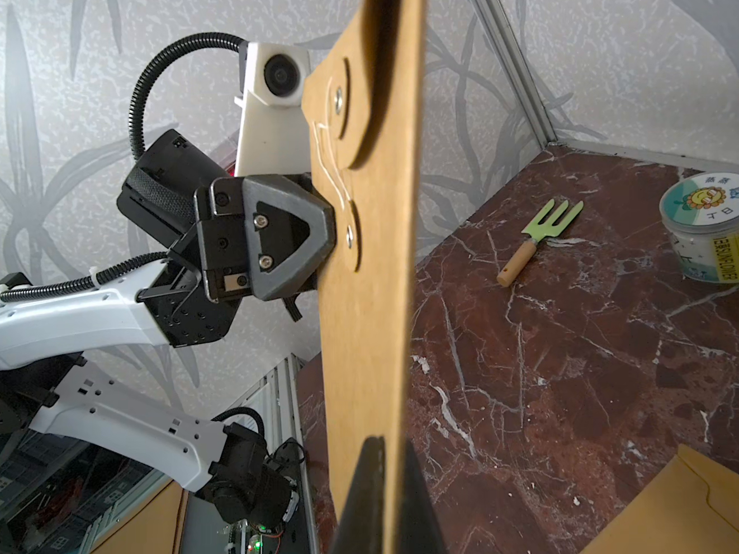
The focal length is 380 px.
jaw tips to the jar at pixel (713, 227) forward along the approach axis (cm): 28
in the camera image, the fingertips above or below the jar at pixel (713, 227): below
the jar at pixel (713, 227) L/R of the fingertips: right
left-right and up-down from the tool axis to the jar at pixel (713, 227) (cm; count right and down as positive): [33, 7]
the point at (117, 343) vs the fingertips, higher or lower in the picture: higher
